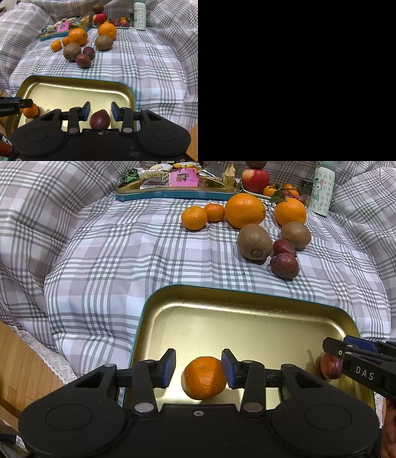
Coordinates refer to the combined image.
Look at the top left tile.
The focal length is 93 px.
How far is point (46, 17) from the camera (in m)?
0.445
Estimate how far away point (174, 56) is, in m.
0.237
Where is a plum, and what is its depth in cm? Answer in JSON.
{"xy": [100, 119], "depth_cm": 15.5}
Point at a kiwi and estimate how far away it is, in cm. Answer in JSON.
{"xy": [72, 51], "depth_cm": 23.9}
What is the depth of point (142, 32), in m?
0.367
